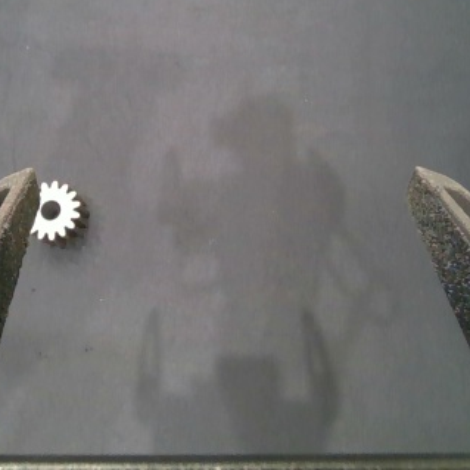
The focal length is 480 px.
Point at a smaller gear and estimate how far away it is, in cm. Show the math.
Location: (62, 214)
Edge pixels: (55, 244), (67, 185)
Apparent size = √((67 - 55)² + (244 - 185)²) = 60 px
Real size ≈ 4.2 cm
Depth = focal length × real size / apparent size = 480 × 4.2 / 60 = 33.6 cm
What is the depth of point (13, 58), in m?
0.402
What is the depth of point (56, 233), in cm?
33.2
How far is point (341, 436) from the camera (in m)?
0.302
